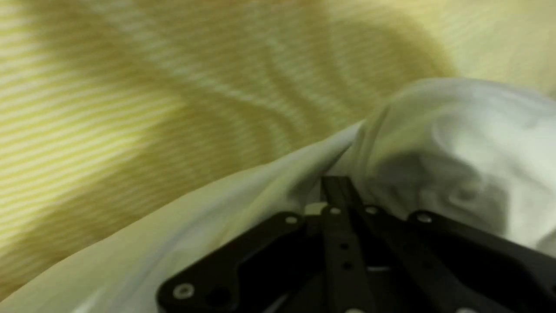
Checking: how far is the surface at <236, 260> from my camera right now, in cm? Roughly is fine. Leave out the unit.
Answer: 10
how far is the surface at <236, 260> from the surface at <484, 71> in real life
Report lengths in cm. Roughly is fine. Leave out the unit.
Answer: 40
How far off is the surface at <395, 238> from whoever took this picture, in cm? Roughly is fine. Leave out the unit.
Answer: 10
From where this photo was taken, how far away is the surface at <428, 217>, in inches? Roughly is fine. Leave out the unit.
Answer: 5
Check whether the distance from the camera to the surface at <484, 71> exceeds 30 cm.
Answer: Yes.
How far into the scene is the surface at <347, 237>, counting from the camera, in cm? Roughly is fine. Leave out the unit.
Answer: 10
